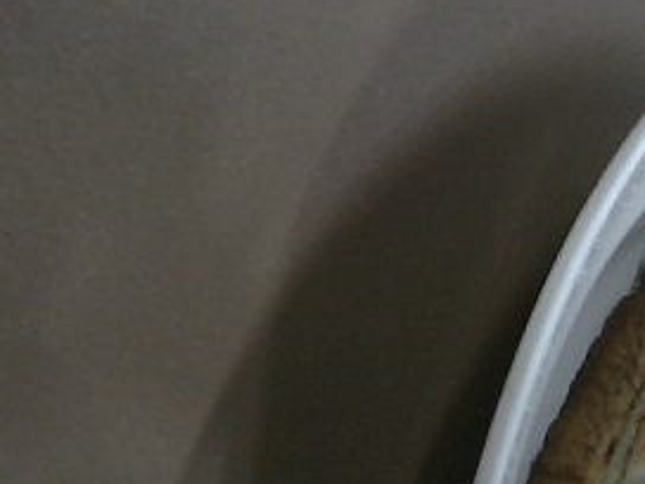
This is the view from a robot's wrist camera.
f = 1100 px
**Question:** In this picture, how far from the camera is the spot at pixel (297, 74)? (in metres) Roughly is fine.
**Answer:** 0.16

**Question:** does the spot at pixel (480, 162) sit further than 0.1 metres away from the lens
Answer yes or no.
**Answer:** yes

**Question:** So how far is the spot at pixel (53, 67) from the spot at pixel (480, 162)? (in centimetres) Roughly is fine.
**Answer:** 9

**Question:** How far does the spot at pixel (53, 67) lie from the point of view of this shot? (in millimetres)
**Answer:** 132

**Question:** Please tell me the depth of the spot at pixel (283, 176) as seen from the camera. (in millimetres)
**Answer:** 161

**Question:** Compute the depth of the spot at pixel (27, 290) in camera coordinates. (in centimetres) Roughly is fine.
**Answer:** 14

